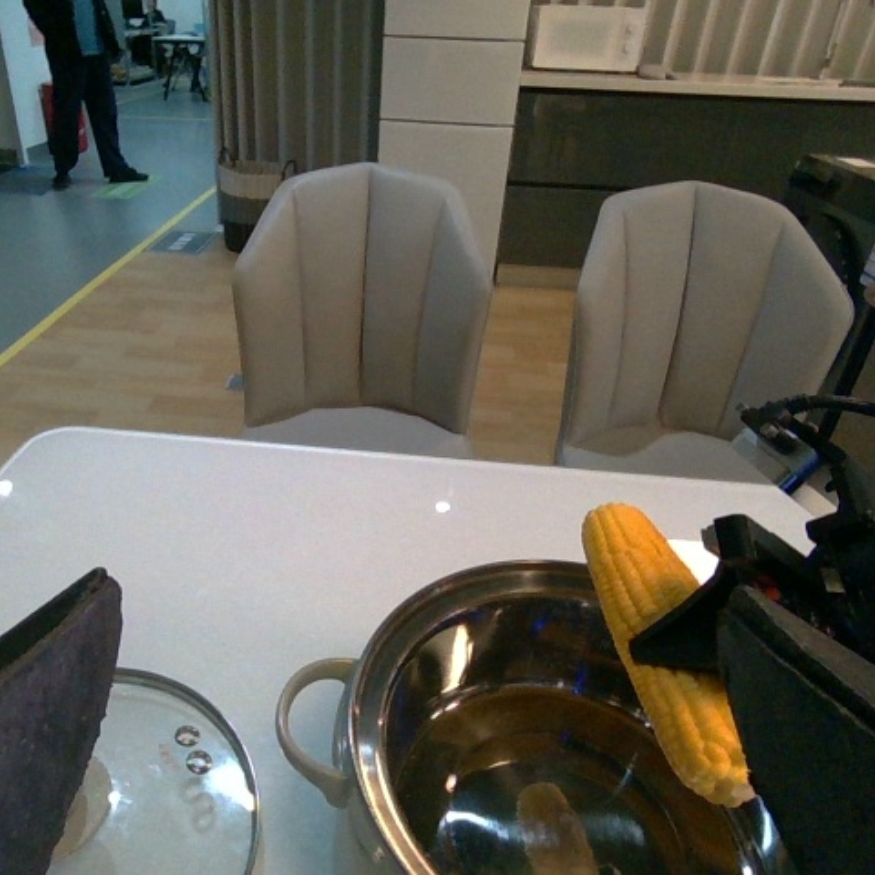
Distance of the corn at <638, 576> from the gripper fingertips in centimeters? Return JSON.
Answer: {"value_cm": 26.1}
